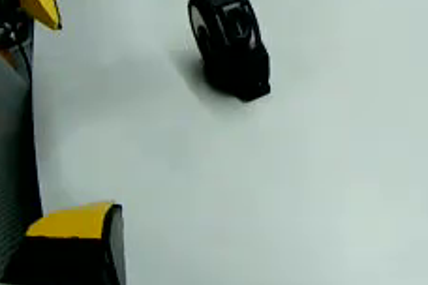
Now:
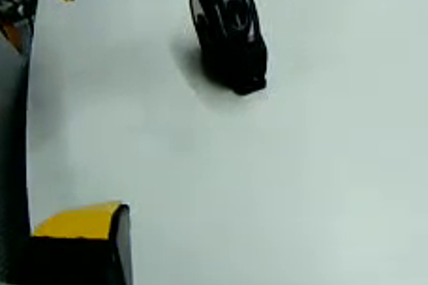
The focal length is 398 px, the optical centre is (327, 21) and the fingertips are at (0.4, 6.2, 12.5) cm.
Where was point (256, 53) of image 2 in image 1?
[258, 60]
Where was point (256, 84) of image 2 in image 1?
[260, 89]
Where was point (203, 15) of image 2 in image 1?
[204, 26]
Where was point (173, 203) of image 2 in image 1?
[176, 208]
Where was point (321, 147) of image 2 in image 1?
[328, 146]
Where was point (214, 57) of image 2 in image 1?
[217, 66]
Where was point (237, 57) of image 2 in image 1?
[240, 64]
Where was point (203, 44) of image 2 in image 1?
[205, 54]
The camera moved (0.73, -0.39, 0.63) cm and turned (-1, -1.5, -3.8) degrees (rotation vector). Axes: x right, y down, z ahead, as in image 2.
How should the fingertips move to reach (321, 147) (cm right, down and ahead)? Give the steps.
In image 1: (328, 146)
Lens distortion: small
With the camera's turn undone = (328, 146) rotated by (1, 1.5, 3.8) degrees = (330, 139)
Disparity in x = 330 - 321 = 9 px, too small to triangulate
Estimated depth ~ 27.6 cm
Right of the camera ~ -0.4 cm
Down from the camera ~ 9.0 cm
Offset = (right, down, depth) - fingertips = (-0.4, 9.0, 27.6) - (0.4, 6.2, 12.5) = (-0.8, 2.8, 15.1) cm
Between the fingers? no
